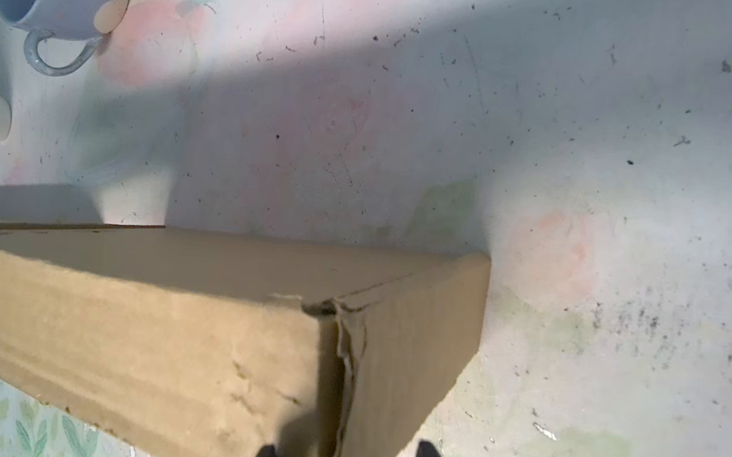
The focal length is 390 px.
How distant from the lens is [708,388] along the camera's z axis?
0.186 meters

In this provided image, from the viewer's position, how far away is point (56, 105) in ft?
1.479

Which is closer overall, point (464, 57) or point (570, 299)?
point (570, 299)

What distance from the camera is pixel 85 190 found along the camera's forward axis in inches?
16.47

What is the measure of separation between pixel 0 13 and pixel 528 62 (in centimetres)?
44.6

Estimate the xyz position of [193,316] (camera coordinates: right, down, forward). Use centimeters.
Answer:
(-4.7, 2.2, 10.4)

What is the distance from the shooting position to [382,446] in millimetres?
109

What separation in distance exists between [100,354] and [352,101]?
20.2cm

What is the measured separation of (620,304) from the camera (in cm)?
20.0

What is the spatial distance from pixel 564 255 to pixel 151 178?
348 millimetres

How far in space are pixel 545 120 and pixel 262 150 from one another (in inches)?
7.69

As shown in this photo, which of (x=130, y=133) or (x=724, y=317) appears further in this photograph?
(x=130, y=133)

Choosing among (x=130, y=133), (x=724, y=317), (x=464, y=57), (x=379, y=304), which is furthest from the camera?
(x=130, y=133)

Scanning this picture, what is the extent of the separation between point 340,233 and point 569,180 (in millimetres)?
139

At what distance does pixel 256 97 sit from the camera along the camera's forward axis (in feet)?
1.012

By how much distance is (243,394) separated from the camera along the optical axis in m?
0.098

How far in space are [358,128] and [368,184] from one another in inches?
1.42

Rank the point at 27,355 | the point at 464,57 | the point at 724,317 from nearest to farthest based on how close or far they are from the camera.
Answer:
the point at 27,355, the point at 724,317, the point at 464,57

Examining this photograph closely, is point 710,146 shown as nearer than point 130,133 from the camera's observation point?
Yes

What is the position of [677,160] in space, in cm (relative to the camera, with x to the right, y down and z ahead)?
(14.2, -2.9, 19.2)

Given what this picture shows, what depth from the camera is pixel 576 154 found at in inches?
8.27

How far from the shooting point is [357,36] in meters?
0.269

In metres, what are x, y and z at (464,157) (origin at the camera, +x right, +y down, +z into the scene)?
(0.056, -0.038, 0.235)
